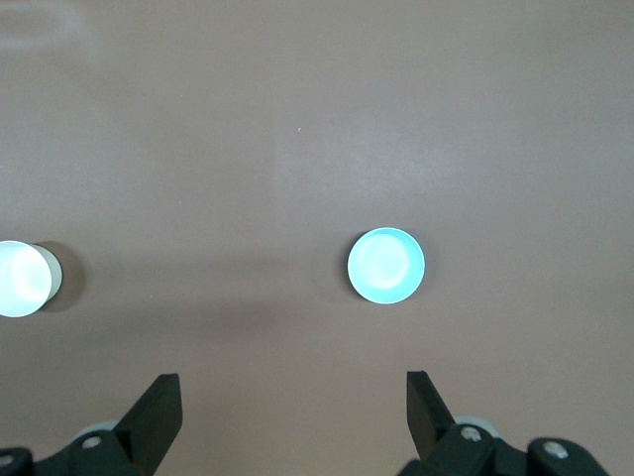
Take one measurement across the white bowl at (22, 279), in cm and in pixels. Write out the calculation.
Physical span ≈ 10.8 cm
Opposite edges: (31, 244), (31, 313)
Span in pixels = 313 − 244 = 69 px
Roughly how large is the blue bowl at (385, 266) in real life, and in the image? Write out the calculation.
Physical span ≈ 12.4 cm
Opposite edges: (347, 265), (425, 265)
Span in pixels = 425 − 347 = 78 px
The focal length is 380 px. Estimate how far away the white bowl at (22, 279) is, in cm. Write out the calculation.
Distance = focal length × physical span / span in pixels = 380 × 10.8 / 69 = 59.5 cm
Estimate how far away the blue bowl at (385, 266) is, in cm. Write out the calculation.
Distance = focal length × physical span / span in pixels = 380 × 12.4 / 78 = 60.4 cm
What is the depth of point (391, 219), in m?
0.635
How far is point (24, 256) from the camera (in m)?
0.596
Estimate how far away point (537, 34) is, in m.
0.605
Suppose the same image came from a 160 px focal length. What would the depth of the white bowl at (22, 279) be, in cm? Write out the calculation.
Distance = focal length × physical span / span in pixels = 160 × 10.8 / 69 = 25.0 cm
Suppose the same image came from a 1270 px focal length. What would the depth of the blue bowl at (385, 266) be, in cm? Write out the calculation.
Distance = focal length × physical span / span in pixels = 1270 × 12.4 / 78 = 201.9 cm
